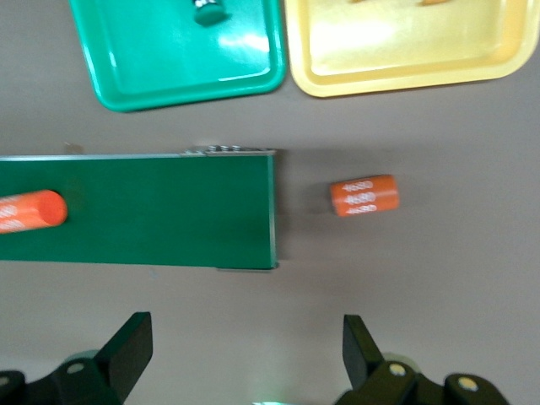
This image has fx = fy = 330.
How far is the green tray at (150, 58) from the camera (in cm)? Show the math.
True span ~ 25.3 cm
Edge pixels: (84, 55), (283, 55)
Span in pixels = 283 - 84 = 199 px
Depth = focal length * true span / span in pixels = 330 * 25.3 / 199 = 42.0 cm
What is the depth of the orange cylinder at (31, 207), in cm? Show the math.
True span ~ 4.4 cm
Edge pixels: (29, 193), (34, 228)
Span in pixels = sqrt((34 - 29)**2 + (228 - 193)**2) = 35 px
Depth = focal length * true span / span in pixels = 330 * 4.4 / 35 = 41.5 cm
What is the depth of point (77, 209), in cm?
43.3
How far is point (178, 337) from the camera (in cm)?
57.7
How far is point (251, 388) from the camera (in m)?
0.598
